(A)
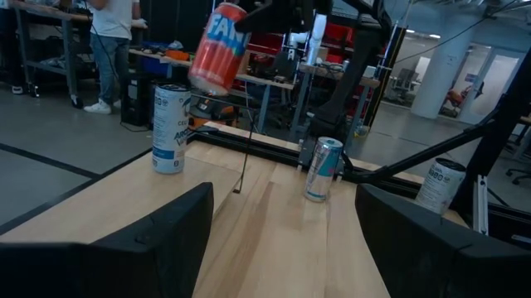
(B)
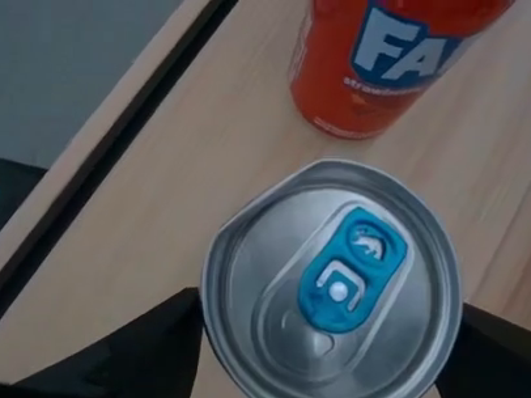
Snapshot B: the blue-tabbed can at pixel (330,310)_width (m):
0.050
